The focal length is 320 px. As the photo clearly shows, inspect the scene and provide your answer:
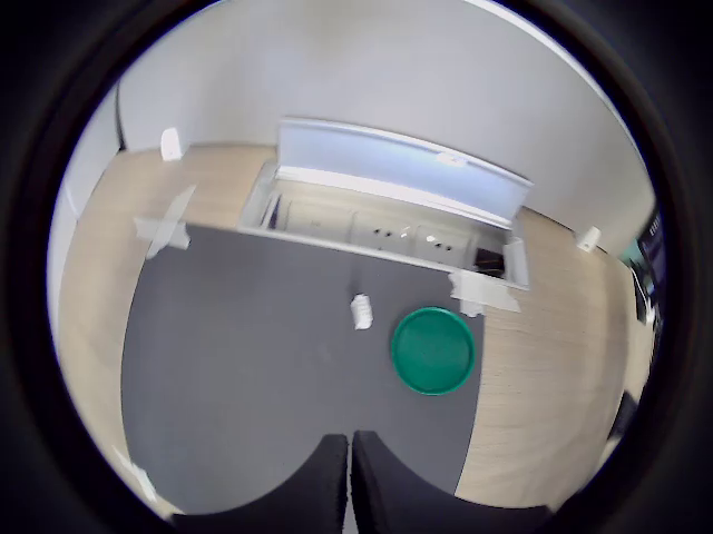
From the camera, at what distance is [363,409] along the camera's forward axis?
258 mm

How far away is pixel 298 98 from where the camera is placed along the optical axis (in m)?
0.28

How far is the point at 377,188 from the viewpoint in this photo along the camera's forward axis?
0.37m

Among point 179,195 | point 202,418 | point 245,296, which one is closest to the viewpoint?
point 202,418

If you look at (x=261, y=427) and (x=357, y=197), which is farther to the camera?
(x=357, y=197)

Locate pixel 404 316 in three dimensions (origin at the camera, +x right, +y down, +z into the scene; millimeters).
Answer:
(43, 39, 300)

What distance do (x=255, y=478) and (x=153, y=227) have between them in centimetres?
31.6

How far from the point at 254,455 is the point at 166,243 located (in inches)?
9.98

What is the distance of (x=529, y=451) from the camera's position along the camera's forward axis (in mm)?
246

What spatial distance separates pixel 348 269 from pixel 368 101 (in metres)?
0.18

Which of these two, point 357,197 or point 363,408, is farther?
point 357,197

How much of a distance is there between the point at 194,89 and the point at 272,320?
1.003 feet

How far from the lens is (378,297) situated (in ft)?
1.00

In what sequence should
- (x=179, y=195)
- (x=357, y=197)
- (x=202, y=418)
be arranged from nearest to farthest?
(x=202, y=418) < (x=179, y=195) < (x=357, y=197)

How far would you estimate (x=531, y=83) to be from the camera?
18.6 centimetres

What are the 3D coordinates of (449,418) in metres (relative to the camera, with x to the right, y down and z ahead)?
(0.086, 0.138, 0.261)

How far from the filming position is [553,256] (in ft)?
1.21

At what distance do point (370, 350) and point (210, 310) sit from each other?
0.523 ft

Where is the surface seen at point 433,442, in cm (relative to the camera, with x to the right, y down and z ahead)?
(7.1, 15.9, 25.0)

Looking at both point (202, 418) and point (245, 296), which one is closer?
point (202, 418)

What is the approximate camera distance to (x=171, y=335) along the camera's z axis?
0.26 metres

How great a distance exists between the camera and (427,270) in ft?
1.06

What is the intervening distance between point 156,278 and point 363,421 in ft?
0.87
